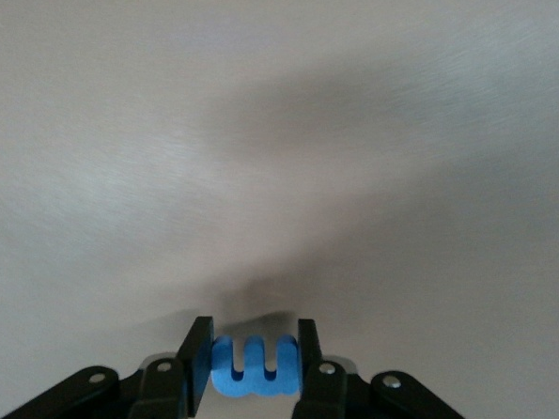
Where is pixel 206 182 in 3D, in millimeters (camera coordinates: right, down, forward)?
(-34, -12, 169)

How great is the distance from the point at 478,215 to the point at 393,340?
0.075 metres

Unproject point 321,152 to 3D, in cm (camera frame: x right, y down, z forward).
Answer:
(1.9, -2.6, 16.7)

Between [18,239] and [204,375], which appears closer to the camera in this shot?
[204,375]

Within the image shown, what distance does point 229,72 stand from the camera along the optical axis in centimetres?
15.9

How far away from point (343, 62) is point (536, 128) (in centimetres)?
9.4

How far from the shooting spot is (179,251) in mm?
175

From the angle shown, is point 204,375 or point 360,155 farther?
point 360,155

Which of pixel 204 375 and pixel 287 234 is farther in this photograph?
pixel 287 234

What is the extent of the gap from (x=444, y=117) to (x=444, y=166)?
0.073 ft

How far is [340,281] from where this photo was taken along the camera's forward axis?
0.587 ft

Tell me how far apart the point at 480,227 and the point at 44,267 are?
0.212m

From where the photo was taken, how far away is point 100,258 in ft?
0.574

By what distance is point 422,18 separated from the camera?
0.156 m

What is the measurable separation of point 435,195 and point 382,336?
76mm

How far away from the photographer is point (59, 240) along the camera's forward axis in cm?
17.3

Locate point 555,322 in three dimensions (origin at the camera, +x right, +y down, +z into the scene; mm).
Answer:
(141, 58, 185)

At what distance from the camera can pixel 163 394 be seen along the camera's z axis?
96mm

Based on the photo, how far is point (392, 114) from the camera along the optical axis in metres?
0.164

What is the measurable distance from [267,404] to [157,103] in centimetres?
16.1

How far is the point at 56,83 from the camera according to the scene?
0.159 meters
